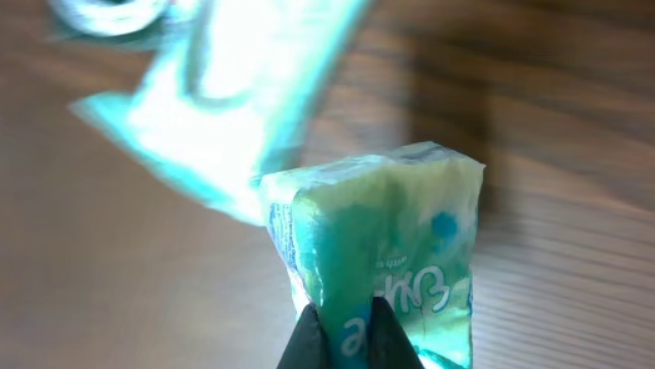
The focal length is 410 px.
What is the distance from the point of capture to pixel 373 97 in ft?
0.499

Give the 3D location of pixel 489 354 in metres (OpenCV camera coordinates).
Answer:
(0.065, 0.068, 0.159)

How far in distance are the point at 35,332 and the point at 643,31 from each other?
341mm

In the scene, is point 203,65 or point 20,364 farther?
point 20,364

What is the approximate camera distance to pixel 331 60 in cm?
14.7

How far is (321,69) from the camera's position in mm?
143

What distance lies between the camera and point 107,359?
9.38 inches

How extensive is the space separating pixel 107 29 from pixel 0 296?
20.7 cm

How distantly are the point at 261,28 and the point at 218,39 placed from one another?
0.014 metres

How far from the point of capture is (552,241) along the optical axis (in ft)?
0.466

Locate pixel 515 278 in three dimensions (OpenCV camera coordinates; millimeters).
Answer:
(71, 35, 149)

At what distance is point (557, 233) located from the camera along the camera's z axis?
141 mm

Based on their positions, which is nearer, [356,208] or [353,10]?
[356,208]

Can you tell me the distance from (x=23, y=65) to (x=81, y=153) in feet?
0.176

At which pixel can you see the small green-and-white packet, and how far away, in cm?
(378, 232), 8.6 cm

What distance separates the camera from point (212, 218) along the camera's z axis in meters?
0.189

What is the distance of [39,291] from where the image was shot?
245 mm

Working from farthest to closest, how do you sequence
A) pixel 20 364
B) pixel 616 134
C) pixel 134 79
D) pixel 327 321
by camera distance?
pixel 20 364, pixel 134 79, pixel 616 134, pixel 327 321
